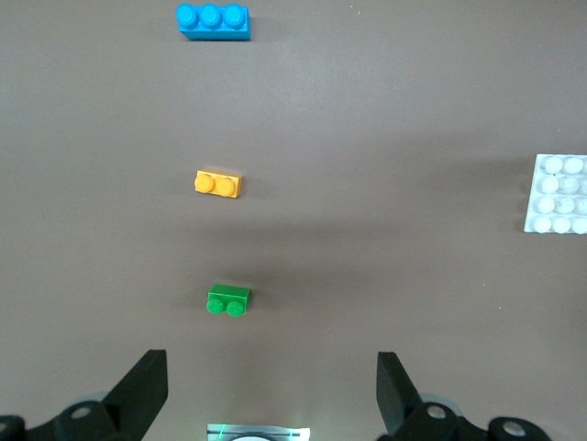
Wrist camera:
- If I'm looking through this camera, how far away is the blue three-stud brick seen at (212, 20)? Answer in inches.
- Depth: 18.6 inches.
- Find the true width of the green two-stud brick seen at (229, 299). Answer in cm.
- I'd estimate 4.5 centimeters.
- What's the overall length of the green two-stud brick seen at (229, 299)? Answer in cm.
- around 6.6 centimeters
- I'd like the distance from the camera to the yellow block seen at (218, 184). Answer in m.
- Estimated at 0.532 meters.
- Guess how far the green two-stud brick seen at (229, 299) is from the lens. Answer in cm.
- Estimated at 57.5 centimeters.
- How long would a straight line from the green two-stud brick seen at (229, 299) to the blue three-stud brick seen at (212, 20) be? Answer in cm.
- I get 40.7 centimeters.
